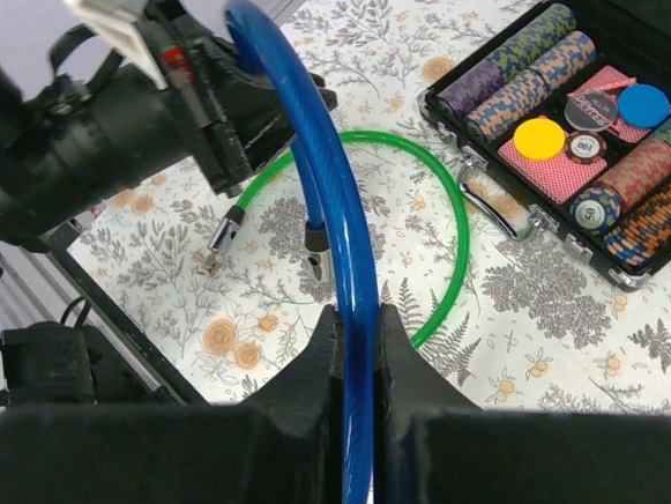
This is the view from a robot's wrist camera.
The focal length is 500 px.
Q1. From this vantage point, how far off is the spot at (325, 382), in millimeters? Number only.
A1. 89

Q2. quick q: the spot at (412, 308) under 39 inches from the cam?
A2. Yes.

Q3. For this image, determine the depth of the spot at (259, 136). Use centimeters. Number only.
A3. 30.6

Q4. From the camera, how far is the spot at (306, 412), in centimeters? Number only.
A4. 7.5

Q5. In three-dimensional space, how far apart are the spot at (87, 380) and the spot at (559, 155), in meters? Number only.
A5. 0.492

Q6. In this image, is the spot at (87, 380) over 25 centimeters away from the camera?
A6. Yes.

